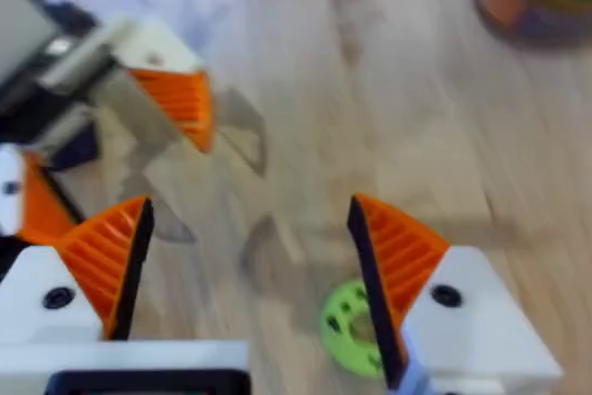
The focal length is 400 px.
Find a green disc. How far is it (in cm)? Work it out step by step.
Position in the image: (346, 333)
Endpoints: (337, 288), (356, 373)
Span in pixels = sqrt((356 - 337)^2 + (373 - 288)^2) = 87 px
True span: about 7.8 cm
Depth = focal length * true span / span in pixels = 400 * 7.8 / 87 = 35.9 cm
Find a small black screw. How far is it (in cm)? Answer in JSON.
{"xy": [59, 296], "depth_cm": 14.0}
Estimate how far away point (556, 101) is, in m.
0.356
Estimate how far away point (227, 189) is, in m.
0.430
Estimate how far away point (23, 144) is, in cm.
29.3
